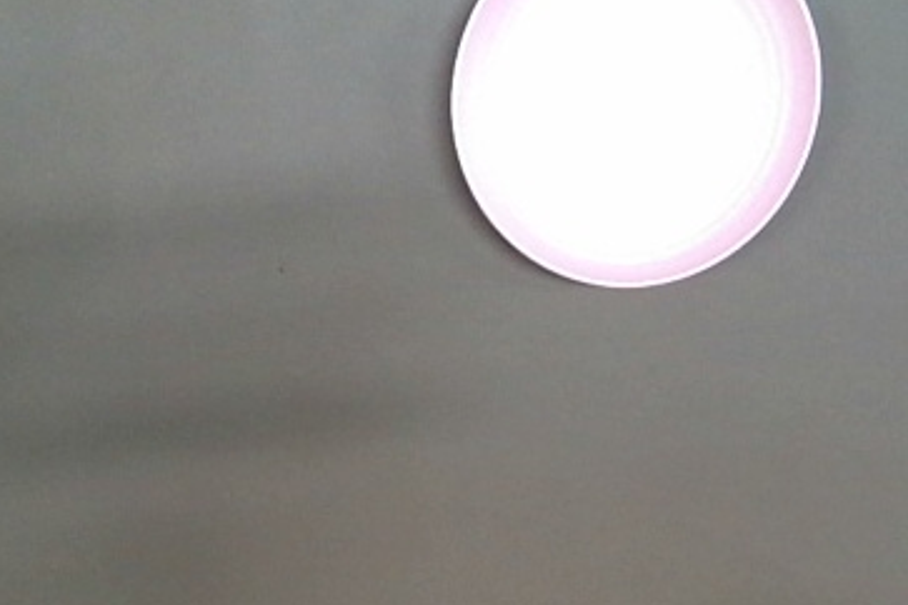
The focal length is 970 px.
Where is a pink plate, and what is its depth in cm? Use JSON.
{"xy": [639, 56], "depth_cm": 51.3}
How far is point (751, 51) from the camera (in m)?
0.512
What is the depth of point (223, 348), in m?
0.573
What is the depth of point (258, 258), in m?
0.555
